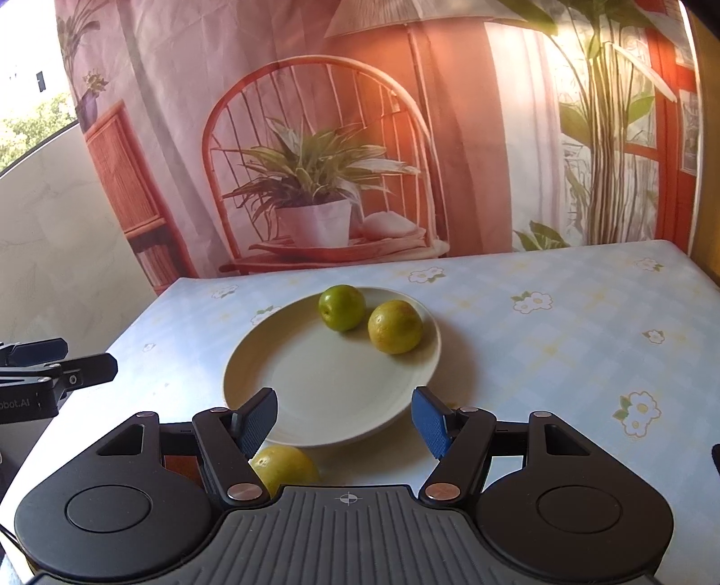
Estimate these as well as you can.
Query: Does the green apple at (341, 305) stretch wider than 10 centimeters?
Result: no
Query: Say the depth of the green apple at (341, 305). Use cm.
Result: approx. 33.5 centimeters
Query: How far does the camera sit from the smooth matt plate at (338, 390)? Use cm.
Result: approx. 28.7 centimeters
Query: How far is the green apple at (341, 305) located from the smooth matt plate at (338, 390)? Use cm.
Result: approx. 8.8 centimeters
